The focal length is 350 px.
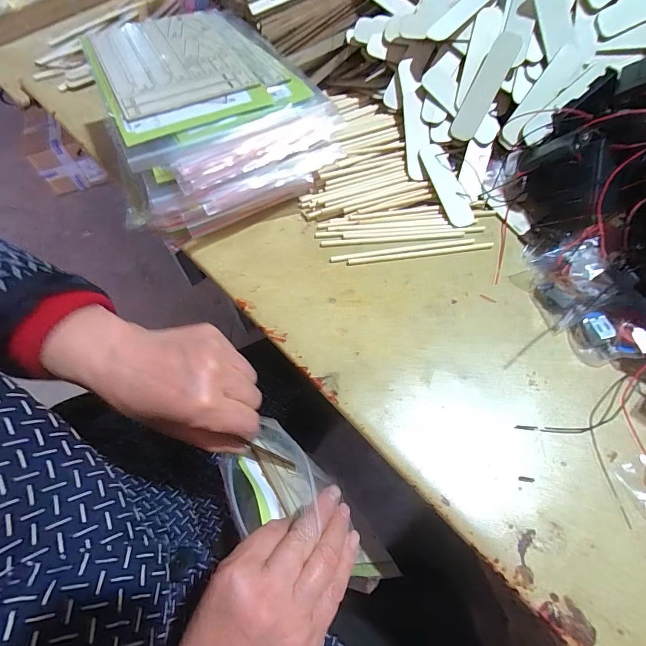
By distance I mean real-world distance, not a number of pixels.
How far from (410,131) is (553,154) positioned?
14.9 cm

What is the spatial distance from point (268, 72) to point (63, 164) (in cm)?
137.1

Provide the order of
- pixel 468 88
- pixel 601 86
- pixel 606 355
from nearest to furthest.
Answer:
pixel 606 355 < pixel 601 86 < pixel 468 88

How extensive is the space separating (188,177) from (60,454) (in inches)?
9.41

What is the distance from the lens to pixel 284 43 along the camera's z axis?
16.88 inches

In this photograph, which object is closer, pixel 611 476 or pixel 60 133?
pixel 611 476

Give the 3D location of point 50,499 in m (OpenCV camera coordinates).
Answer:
(-0.130, 0.084, 0.169)

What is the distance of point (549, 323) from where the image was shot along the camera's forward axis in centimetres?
32.1

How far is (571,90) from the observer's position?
0.378 meters

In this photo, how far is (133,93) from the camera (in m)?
0.336

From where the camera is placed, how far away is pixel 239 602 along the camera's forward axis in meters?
0.196

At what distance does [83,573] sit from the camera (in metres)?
0.157

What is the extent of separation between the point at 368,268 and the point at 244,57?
260 mm

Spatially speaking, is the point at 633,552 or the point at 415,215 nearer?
the point at 633,552

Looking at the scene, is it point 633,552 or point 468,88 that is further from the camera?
point 468,88

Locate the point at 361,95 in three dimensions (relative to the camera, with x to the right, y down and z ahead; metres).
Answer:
(0.050, -0.296, 0.459)

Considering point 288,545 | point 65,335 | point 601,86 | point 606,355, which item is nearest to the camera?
point 288,545

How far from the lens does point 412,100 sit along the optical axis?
0.407m

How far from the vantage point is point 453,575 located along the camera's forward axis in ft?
2.602

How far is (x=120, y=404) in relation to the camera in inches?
9.50

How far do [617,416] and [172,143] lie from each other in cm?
43.4

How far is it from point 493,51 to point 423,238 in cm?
21.4

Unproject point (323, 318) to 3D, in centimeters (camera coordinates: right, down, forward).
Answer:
(0.0, -0.5, 32.8)
